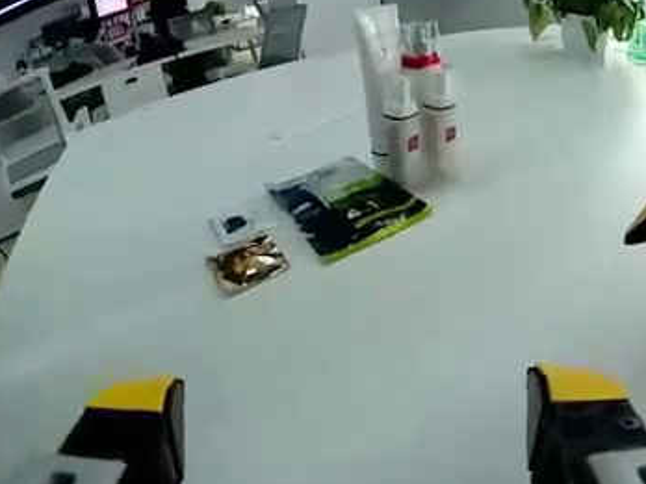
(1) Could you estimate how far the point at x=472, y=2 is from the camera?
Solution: Roughly 2468 millimetres.
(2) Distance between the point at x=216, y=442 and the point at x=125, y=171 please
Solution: Just about 512 millimetres.
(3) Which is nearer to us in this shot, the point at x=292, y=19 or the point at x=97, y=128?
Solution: The point at x=97, y=128 is in front.
